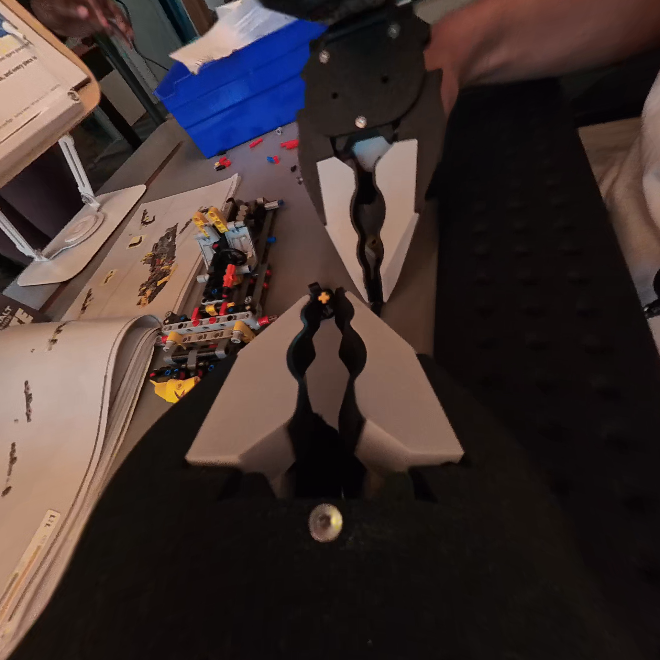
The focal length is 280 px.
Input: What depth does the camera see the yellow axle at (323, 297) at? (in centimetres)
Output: 13.2
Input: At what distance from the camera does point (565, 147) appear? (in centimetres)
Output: 20.8
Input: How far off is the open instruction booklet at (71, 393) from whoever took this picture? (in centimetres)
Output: 23.3
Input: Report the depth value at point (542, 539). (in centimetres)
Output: 5.1
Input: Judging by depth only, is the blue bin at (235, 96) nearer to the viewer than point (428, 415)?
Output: no
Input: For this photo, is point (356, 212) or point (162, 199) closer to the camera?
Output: point (356, 212)
